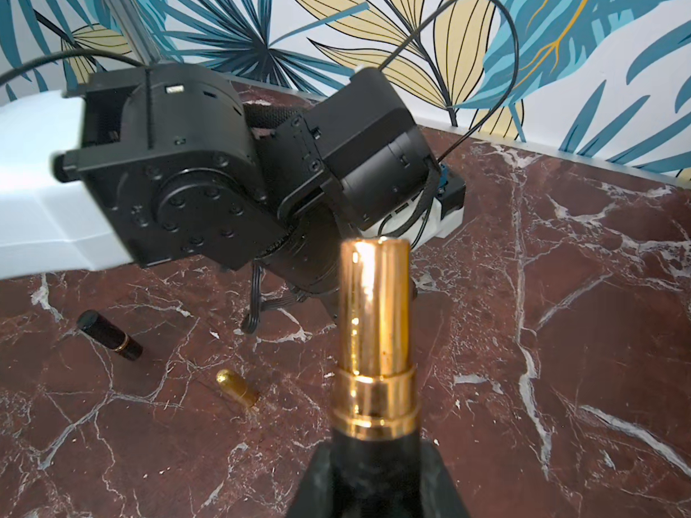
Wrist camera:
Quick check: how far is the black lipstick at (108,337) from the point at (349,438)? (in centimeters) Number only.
40.8
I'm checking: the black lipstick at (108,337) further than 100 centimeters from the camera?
nope
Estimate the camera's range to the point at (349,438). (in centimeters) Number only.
7.9
